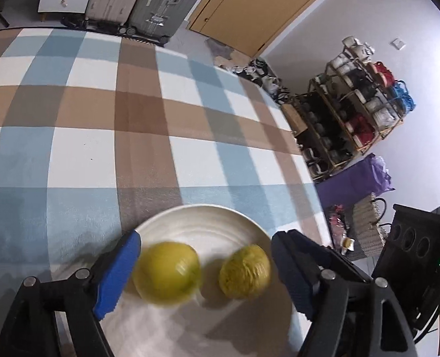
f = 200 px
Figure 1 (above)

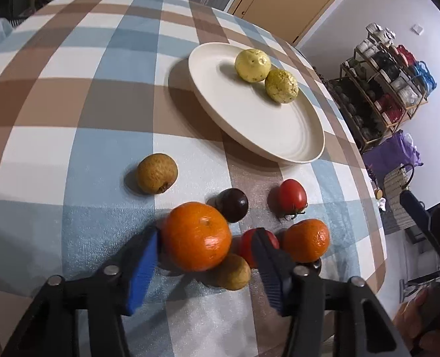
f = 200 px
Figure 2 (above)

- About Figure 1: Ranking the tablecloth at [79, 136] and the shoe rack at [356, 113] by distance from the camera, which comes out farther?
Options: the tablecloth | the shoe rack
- the shoe rack
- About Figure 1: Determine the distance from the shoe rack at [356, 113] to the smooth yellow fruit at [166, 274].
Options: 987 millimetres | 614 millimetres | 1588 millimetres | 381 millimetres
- 1588 millimetres
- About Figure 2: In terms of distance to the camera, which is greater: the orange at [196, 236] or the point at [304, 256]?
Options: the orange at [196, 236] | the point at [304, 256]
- the point at [304, 256]
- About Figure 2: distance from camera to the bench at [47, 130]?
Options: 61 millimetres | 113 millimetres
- 113 millimetres
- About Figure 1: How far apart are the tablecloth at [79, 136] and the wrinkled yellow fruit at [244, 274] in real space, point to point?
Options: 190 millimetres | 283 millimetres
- 190 millimetres
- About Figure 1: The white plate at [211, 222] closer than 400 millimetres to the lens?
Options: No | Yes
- Yes
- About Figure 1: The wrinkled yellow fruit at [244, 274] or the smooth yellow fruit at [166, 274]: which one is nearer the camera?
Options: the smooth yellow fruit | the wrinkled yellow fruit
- the smooth yellow fruit
